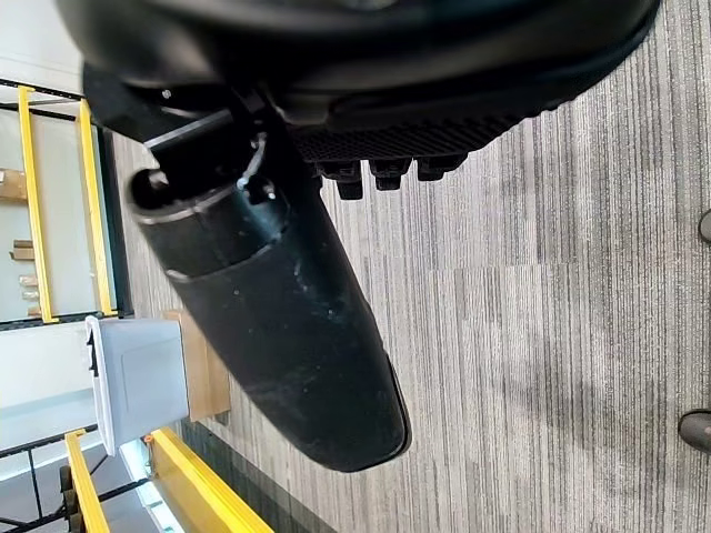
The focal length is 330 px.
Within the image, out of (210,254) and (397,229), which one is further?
(397,229)

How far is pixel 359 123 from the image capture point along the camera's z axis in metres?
0.062

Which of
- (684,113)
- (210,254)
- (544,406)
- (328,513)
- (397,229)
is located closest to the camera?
(210,254)

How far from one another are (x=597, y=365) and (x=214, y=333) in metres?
0.675

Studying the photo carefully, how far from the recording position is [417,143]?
0.072 meters

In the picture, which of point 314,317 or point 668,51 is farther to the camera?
point 668,51

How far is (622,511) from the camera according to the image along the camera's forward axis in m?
0.552

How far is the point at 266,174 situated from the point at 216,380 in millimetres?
1744

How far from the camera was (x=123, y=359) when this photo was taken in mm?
1343

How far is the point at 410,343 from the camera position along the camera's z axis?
2.774 feet

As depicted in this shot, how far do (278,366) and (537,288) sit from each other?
655 millimetres

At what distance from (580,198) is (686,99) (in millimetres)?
179

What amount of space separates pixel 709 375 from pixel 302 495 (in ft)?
4.067

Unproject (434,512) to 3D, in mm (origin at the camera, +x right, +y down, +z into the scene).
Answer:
(197, 570, 817)

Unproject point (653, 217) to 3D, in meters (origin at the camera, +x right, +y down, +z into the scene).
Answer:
(0.451, -0.090, 0.505)

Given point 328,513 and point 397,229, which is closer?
point 397,229

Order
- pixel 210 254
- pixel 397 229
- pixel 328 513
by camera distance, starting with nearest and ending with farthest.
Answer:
1. pixel 210 254
2. pixel 397 229
3. pixel 328 513

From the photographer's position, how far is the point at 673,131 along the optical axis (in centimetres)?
48.2

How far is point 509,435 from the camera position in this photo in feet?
2.226

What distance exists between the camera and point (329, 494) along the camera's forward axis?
1.124m

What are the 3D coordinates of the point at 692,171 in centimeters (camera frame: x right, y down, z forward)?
(47.9, -14.9, 47.1)

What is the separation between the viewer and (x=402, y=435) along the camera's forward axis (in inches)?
3.57

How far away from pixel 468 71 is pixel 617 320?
0.647m
